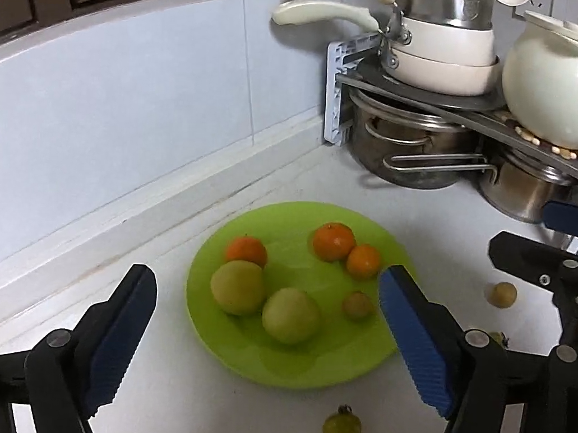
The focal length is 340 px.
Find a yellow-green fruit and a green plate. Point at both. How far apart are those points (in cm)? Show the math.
Yellow-green fruit: pixel (238, 287), depth ≈ 28.2 cm
Green plate: pixel (344, 350), depth ≈ 26.1 cm
Gap in the image plane ≈ 10.5 cm
Depth gap = 28.2 - 26.1 = 2.1 cm
Total distance = sqrt(gap in the image plane^2 + depth gap^2) = sqrt(10.5^2 + 2.1^2) = 10.7 cm
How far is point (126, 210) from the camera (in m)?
0.366
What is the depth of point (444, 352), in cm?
6.5
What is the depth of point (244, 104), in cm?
43.1
